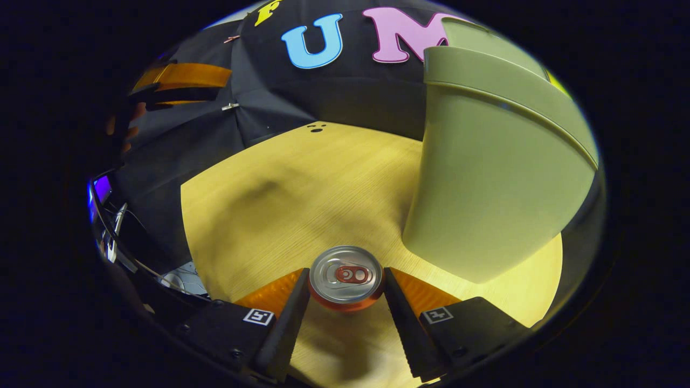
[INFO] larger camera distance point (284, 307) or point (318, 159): Point (318, 159)
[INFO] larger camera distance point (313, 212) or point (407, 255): Point (313, 212)
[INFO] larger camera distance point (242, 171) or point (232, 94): Point (232, 94)
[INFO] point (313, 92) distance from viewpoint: 593 mm
